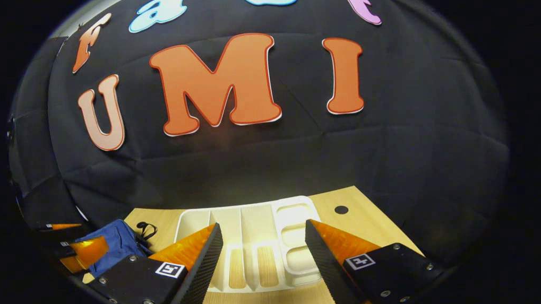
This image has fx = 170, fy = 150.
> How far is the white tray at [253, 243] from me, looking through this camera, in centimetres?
About 45.9 cm from the camera.
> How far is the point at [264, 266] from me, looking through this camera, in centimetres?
About 37.2 cm from the camera.
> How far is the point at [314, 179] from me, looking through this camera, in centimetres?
About 62.4 cm from the camera.
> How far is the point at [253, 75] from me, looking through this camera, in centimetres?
About 42.5 cm from the camera.
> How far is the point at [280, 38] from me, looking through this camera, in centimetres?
About 39.1 cm from the camera.
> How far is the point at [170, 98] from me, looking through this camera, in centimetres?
About 41.9 cm from the camera.
